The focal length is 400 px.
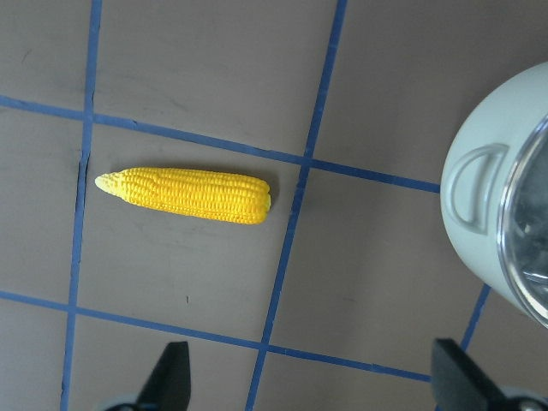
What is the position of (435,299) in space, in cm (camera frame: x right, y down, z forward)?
(18.7, 11.2, 47.1)

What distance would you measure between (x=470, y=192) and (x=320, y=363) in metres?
0.289

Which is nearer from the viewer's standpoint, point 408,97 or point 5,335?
point 408,97

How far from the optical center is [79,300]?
48.3 centimetres

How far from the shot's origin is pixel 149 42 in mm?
405

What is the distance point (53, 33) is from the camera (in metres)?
0.405

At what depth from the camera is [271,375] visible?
1.652ft

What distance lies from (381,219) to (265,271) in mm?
147

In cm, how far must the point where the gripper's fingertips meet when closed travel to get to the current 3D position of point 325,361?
36.7

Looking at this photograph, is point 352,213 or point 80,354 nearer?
point 352,213

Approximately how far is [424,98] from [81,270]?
434 millimetres

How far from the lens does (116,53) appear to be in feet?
1.339

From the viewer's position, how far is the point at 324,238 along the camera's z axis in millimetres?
455

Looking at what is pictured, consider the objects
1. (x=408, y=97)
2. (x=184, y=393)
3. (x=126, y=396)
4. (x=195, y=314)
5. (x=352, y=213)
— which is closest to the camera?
(x=184, y=393)

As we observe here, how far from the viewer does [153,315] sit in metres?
0.485

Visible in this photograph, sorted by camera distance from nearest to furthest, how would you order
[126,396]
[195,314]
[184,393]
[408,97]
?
[184,393]
[408,97]
[195,314]
[126,396]

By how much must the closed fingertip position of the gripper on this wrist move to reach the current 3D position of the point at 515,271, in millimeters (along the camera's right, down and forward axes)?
(181, -4, 161)

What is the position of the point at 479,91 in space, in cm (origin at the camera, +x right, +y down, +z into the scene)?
(20.9, -11.8, 40.9)

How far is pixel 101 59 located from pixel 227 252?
0.246 meters

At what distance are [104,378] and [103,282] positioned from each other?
13.7 centimetres

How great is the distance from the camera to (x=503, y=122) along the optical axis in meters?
0.326

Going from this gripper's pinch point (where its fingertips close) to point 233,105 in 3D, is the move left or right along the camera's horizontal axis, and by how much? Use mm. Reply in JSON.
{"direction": "left", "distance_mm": 59}

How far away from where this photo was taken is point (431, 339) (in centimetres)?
48.5

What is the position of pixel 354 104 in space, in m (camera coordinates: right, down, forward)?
(0.080, -0.105, 0.416)

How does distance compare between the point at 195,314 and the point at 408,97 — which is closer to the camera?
the point at 408,97

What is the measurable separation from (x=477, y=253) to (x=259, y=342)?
0.904ft

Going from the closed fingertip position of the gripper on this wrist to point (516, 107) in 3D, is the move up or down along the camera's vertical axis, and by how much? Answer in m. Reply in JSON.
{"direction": "up", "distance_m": 0.138}
